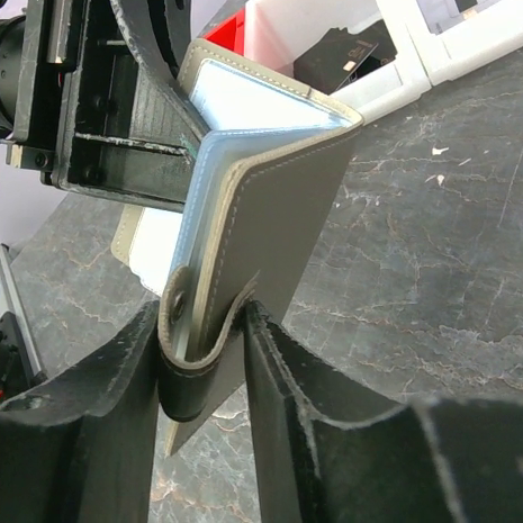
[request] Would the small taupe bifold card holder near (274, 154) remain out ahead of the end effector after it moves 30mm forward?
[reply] no
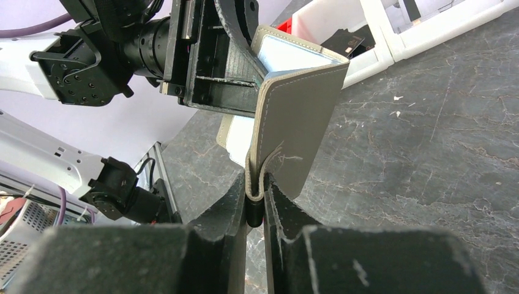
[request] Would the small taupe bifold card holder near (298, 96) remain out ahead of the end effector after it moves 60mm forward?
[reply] no
